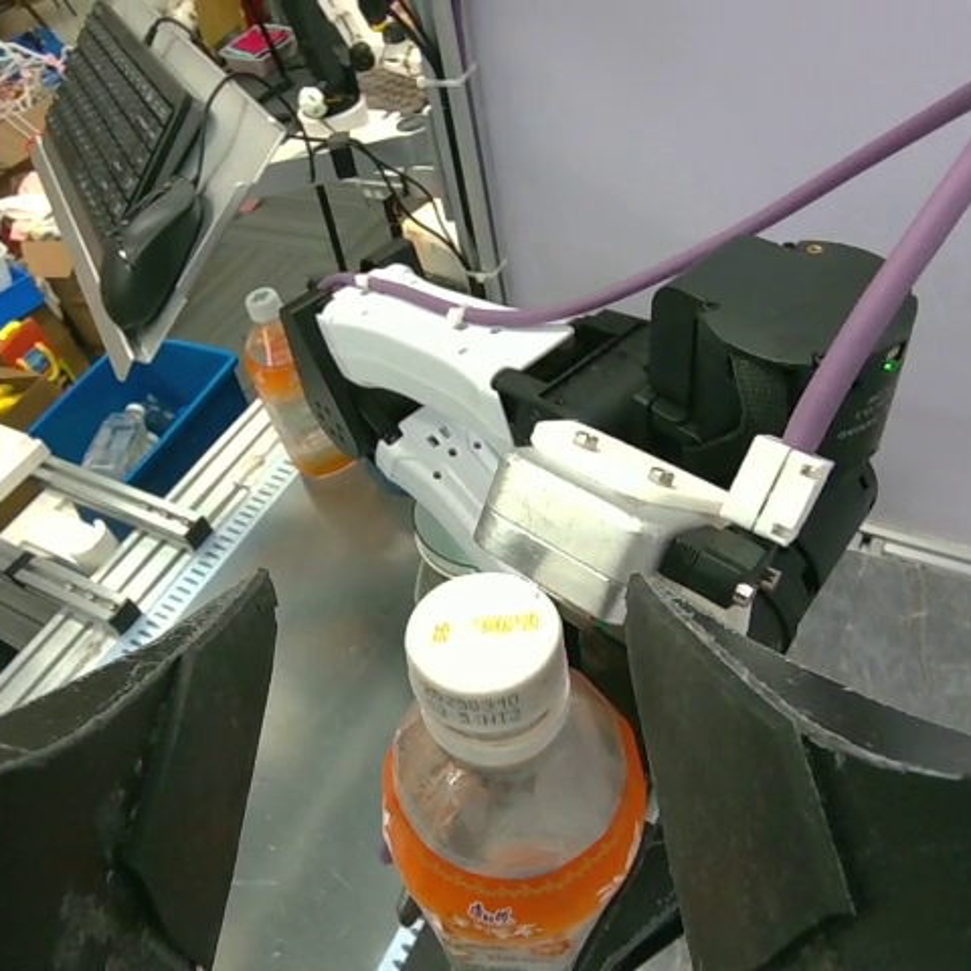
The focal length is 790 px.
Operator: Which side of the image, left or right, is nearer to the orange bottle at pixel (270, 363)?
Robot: left
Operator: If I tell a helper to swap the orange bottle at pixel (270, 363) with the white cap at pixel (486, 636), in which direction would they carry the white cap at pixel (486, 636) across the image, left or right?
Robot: left
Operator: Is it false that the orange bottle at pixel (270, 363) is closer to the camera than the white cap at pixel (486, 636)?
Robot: yes
